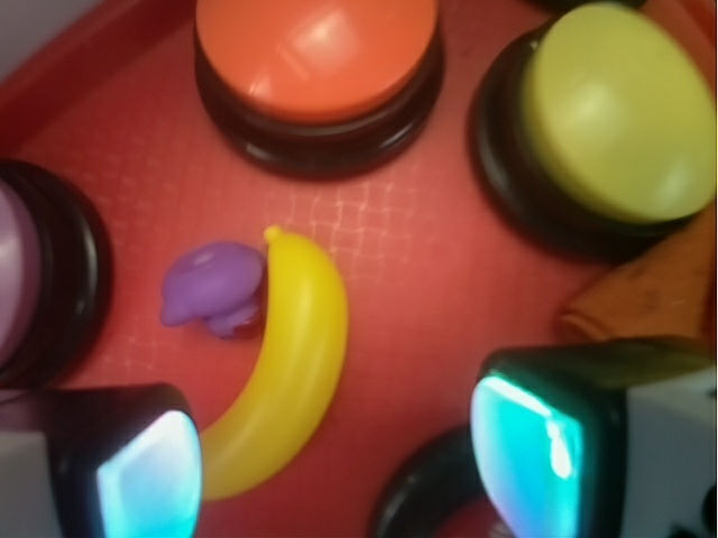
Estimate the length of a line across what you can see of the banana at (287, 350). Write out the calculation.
True size ≈ 7.6 cm
Edges: (244, 491), (320, 247)
Size in pixels = √((320 − 244)² + (491 − 247)²) = 256 px
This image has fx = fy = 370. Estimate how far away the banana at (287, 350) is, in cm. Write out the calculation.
Distance = focal length × true size ÷ size in pixels = 370 × 7.6 ÷ 256 = 11.0 cm
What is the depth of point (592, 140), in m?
0.10
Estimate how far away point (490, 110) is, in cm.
11.6
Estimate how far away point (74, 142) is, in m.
0.13
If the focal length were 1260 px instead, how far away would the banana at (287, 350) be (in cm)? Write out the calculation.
Distance = focal length × true size ÷ size in pixels = 1260 × 7.6 ÷ 256 = 37.4 cm
